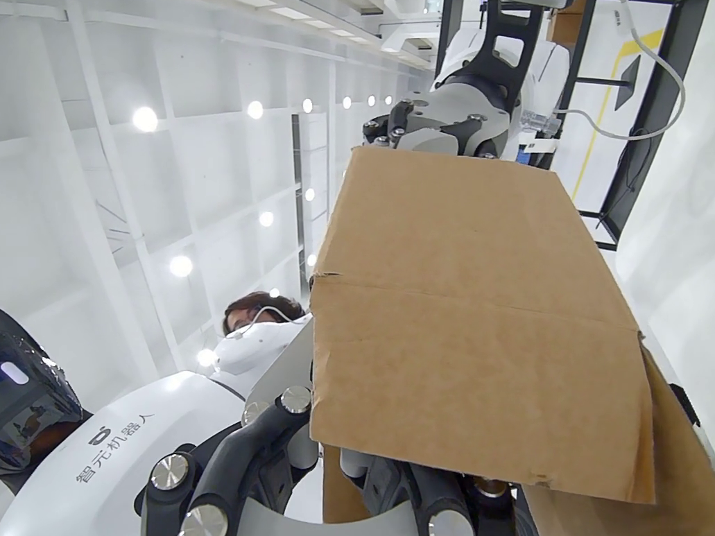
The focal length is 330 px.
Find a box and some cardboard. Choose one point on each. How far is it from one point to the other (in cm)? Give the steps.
Box: pixel (436, 252), depth: about 8.3 cm
Cardboard: pixel (476, 334), depth: about 7.0 cm
Offset in the image plane: about 2.0 cm
Depth offset = 8.3 - 7.0 = 1.3 cm
Distance = sqrt(offset in the image plane^2 + depth offset^2) = sqrt(2.0^2 + 1.3^2) = 2.4 cm
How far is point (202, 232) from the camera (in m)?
4.246
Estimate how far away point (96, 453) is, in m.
0.294
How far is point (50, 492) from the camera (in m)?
0.273
